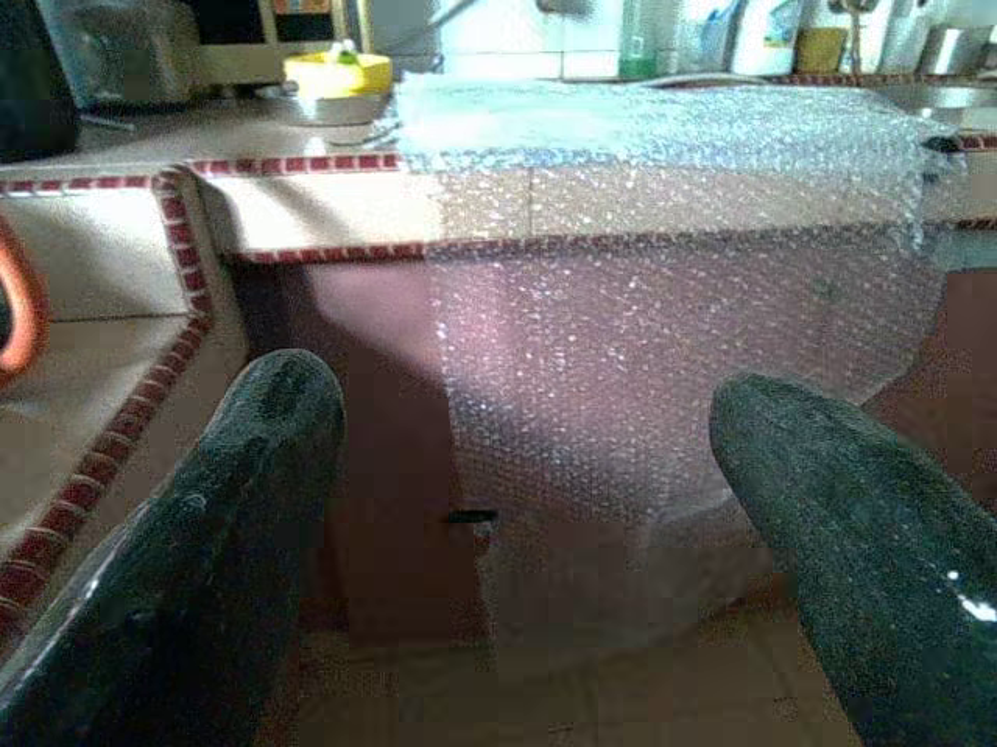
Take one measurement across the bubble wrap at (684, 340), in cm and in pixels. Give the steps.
True size ≈ 46.6 cm
Opposite edges: (446, 382), (938, 296)
Size in the image = √((938 − 446)² + (382 − 296)²) = 499 px
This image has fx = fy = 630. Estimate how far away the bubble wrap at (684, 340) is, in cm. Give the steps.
Depth = focal length × true size ÷ size in the image = 630 × 46.6 ÷ 499 = 58.8 cm
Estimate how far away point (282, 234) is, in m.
0.52
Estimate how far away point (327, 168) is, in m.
0.50
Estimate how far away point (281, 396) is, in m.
0.09
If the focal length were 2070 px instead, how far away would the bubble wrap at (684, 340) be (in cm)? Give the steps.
Depth = focal length × true size ÷ size in the image = 2070 × 46.6 ÷ 499 = 193.3 cm
